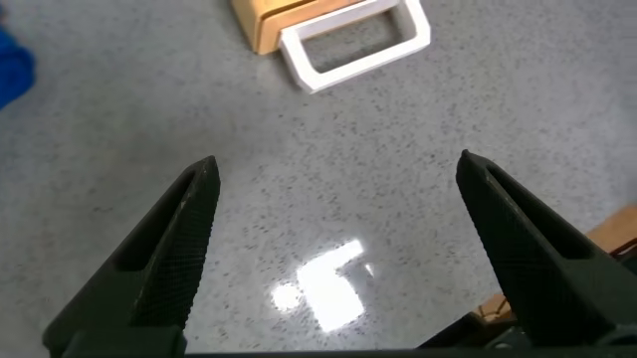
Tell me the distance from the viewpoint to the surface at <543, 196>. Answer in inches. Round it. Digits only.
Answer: 15
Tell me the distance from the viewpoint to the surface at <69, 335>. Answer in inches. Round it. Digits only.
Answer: 2
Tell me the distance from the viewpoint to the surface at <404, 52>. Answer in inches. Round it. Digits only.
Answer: 12
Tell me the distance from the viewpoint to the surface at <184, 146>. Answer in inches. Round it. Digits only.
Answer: 12
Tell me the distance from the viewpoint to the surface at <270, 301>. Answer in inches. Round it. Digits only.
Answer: 12
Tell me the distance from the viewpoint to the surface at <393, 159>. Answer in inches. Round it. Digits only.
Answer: 14
